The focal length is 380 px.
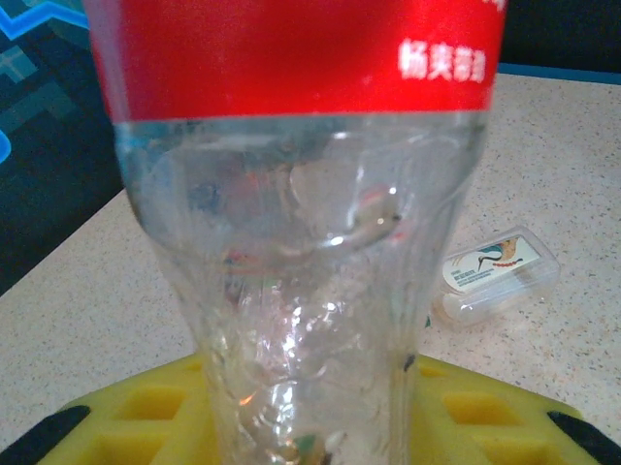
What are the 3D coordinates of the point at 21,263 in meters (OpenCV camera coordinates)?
(-0.428, 0.046, 0.554)

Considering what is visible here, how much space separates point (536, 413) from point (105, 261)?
577 millimetres

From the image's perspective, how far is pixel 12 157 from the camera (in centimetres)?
50.5

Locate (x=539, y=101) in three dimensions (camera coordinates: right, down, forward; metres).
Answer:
(0.313, -0.179, 0.510)

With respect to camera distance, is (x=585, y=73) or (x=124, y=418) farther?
(x=585, y=73)

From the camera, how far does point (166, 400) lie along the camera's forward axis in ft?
0.23

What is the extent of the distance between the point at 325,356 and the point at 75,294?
0.57 metres

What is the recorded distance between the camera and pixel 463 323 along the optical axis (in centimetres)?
33.2

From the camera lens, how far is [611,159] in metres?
0.42

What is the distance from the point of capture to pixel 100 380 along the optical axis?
1.358 feet

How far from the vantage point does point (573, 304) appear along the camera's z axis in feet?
1.10

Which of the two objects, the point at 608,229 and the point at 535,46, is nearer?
the point at 608,229

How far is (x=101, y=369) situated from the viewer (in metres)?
0.42

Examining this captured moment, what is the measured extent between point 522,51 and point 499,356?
0.49 m

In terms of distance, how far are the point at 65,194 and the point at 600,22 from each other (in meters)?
0.79

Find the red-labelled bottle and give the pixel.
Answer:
(302, 58)

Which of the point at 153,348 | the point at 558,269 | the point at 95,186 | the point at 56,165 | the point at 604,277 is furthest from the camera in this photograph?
the point at 95,186

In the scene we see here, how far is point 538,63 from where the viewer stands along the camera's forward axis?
573 mm
